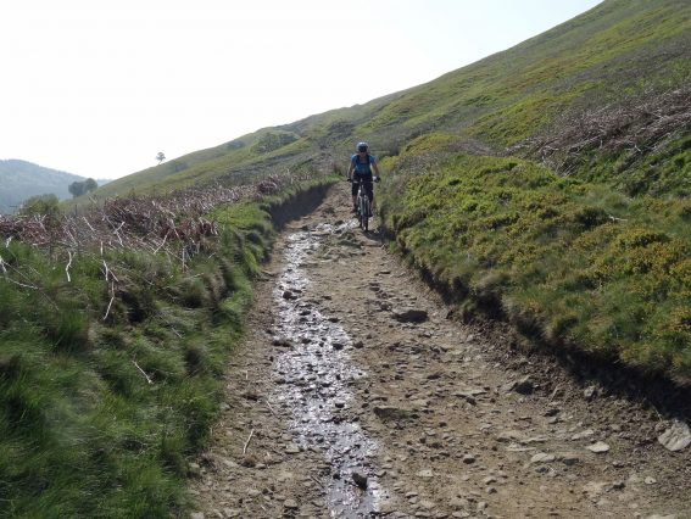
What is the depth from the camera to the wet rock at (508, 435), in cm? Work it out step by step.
Edges: (497, 436), (523, 436)
Real size across the view: about 35.7 cm
Size in the image = 523 - 497 = 26 px
Focal length: about 550 px
Distance = focal length * real size / size in the image = 550 * 35.7 / 26 = 755.2 cm
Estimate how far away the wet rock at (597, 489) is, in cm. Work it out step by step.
Edges: (582, 489), (608, 488)
Real size across the view: about 28.8 cm
Size in the image = sqrt((608 - 582)^2 + (489 - 488)^2) = 26 px
Distance = focal length * real size / size in the image = 550 * 28.8 / 26 = 609.2 cm
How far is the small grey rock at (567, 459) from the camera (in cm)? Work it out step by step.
Edges: (557, 458), (579, 458)
Real size across the view: about 26.9 cm
Size in the image = 579 - 557 = 22 px
Distance = focal length * real size / size in the image = 550 * 26.9 / 22 = 672.5 cm
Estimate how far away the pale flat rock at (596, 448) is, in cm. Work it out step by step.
Edges: (586, 448), (609, 446)
Real size across the view: about 28.4 cm
Size in the image = sqrt((609 - 586)^2 + (448 - 446)^2) = 23 px
Distance = focal length * real size / size in the image = 550 * 28.4 / 23 = 679.1 cm
